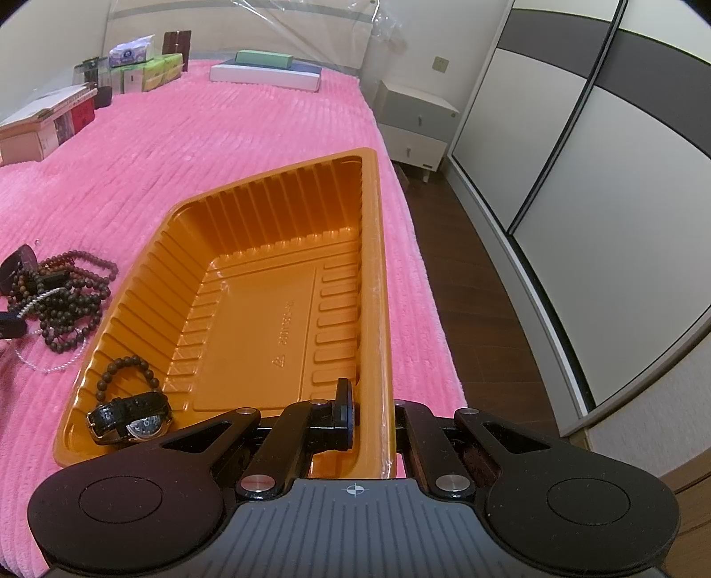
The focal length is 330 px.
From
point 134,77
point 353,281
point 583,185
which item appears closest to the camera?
point 353,281

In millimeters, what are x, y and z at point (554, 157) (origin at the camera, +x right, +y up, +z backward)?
(791, 604, -1063)

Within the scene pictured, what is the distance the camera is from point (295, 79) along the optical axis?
83.4cm

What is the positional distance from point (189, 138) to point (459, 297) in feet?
3.388

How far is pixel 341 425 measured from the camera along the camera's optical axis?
8.9 centimetres

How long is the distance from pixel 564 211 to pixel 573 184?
4.60 inches

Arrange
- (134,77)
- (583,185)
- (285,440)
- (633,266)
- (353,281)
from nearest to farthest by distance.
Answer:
1. (285,440)
2. (353,281)
3. (134,77)
4. (633,266)
5. (583,185)

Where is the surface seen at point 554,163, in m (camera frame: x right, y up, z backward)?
(0.791, 0.577, -1.072)

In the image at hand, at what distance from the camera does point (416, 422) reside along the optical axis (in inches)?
3.37

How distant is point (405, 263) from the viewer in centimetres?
38.5

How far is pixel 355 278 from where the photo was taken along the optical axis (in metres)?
0.247

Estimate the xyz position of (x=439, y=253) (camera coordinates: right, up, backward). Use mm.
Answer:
(345, 226, -1358)

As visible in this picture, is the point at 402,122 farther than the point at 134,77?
Yes

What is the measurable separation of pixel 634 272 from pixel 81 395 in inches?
46.23

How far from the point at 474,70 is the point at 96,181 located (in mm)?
2029

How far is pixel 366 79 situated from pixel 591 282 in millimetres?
1536

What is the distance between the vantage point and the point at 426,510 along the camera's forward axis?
0.049m

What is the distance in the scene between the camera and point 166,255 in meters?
0.258

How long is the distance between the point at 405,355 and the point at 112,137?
671mm

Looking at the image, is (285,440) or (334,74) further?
(334,74)

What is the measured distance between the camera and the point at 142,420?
154mm

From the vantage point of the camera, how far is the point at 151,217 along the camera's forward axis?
1.098 ft

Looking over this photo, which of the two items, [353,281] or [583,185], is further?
[583,185]
